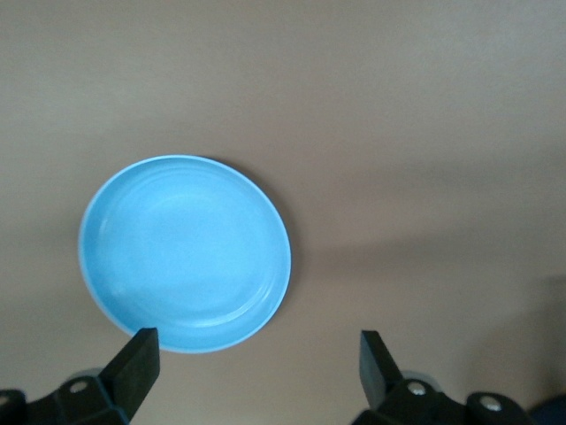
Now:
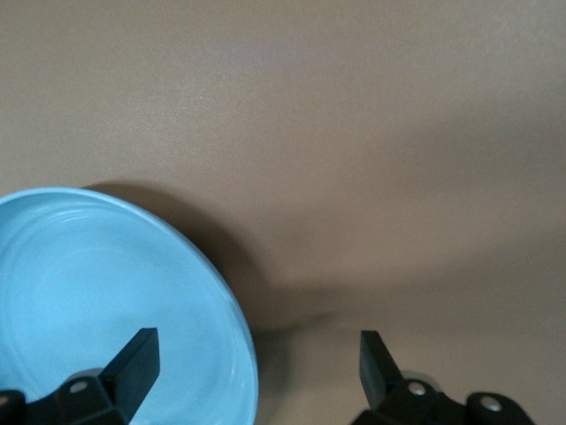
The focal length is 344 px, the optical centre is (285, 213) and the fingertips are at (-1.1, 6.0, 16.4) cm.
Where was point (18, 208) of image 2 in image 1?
[153, 164]
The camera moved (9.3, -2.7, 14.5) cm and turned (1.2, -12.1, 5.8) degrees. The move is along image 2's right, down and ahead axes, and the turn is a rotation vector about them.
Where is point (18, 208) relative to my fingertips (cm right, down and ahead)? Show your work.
Match in image 1: (153, 164)
Lens distortion: small
Corrected for the turn = (153, 164) rotated by (-1.2, 12.1, -5.8) degrees = (228, 183)
Disparity in x = 228 - 18 = 210 px
Pixels from centre = 228 - 285 = -57 px
Depth = (focal length * move right - pixels from centre * move ahead) / disparity = (344 * 9.3 - (-57) * 14.5) / 210 = (3199.2 - (-826.5)) / 210 = 4025.7 / 210 = 19.2 cm
Right of the camera ≈ -15.1 cm
Down from the camera ≈ -0.3 cm
Offset = (right, down, depth) - fingertips = (-15.1, -0.3, 19.2) - (-1.1, 6.0, 16.4) = (-14.0, -6.3, 2.8) cm
Between the fingers? no
